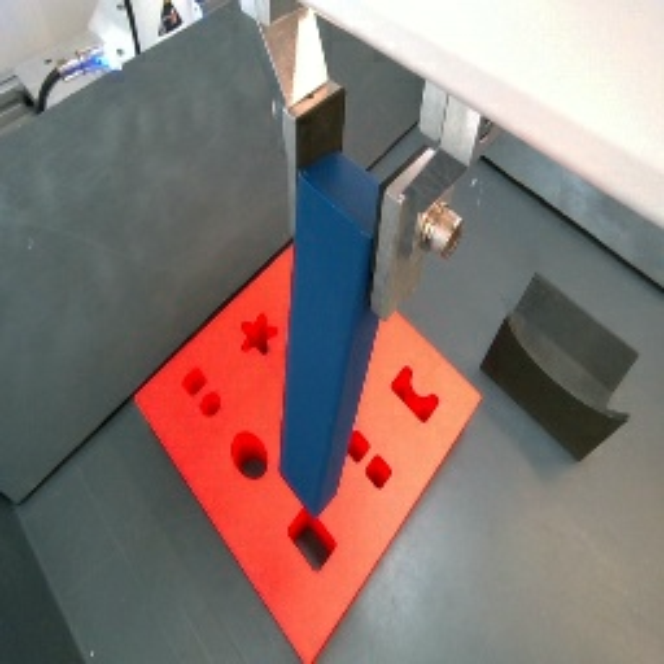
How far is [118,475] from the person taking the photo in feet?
1.276

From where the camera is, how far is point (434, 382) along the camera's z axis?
382 millimetres

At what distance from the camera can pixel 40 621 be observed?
0.313 m

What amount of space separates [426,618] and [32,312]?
0.405 meters

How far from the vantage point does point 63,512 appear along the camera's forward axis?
37.3 centimetres

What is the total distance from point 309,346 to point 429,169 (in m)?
0.077

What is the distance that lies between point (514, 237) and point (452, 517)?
300 millimetres

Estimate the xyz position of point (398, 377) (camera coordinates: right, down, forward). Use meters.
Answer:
(0.072, 0.031, 0.397)

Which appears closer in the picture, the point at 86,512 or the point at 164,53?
the point at 86,512

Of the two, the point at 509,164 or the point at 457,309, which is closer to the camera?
the point at 457,309

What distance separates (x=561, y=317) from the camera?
450 mm

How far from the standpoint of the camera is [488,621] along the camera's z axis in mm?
343

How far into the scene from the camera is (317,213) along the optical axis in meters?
0.140

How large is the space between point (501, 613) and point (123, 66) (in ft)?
1.699

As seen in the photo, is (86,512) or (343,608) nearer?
(343,608)

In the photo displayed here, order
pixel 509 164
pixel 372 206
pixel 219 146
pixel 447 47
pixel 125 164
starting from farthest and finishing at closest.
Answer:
1. pixel 509 164
2. pixel 219 146
3. pixel 125 164
4. pixel 372 206
5. pixel 447 47

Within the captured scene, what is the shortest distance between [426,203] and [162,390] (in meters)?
0.316

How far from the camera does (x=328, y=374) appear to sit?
0.171 metres

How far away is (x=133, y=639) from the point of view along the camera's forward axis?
33.2 cm

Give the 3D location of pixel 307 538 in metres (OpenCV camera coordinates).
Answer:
(-0.015, 0.138, 0.366)

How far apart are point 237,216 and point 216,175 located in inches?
1.61

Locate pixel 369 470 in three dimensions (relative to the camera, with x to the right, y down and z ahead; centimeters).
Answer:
(4.1, 9.3, 37.0)

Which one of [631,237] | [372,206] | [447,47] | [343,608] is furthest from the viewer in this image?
[631,237]
